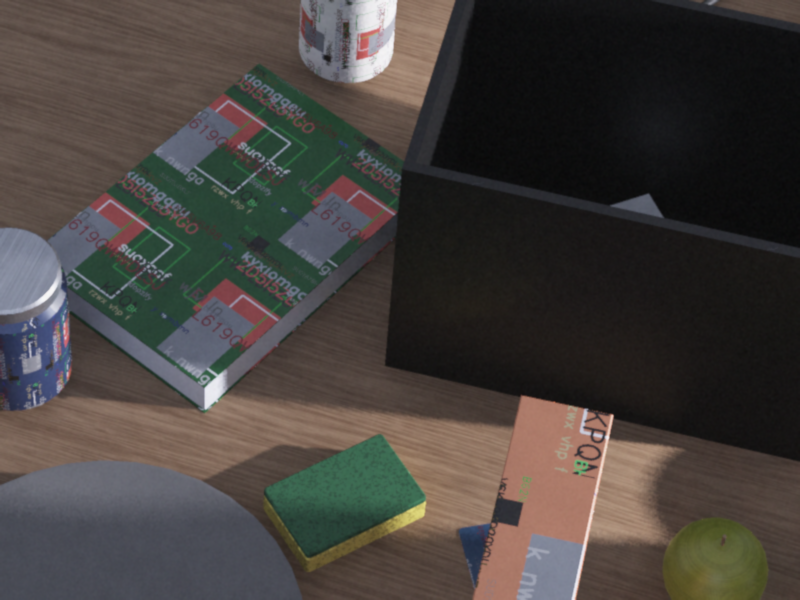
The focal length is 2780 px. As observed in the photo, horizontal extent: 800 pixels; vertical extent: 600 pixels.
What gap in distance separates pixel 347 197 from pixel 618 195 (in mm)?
205

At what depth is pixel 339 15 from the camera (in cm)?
206.5

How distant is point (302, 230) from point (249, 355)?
0.357 feet

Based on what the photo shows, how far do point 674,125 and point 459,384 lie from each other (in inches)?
9.53

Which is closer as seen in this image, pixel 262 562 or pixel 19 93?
pixel 262 562

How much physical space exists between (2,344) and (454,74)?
0.360 meters

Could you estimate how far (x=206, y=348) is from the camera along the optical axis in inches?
76.25

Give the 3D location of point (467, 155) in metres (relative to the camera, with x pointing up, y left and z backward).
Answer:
(0.108, -0.050, -2.074)

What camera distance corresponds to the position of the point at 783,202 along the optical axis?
2.030 meters

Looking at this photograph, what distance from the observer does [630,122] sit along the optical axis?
2002 mm

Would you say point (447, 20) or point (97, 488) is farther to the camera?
point (447, 20)

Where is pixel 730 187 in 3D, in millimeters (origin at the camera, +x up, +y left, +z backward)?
(82, -241, -2031)

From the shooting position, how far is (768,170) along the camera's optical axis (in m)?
2.007

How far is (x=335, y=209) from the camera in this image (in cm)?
201.7

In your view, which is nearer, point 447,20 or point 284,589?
point 284,589

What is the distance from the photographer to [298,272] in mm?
1981

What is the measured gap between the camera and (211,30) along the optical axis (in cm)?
215.7

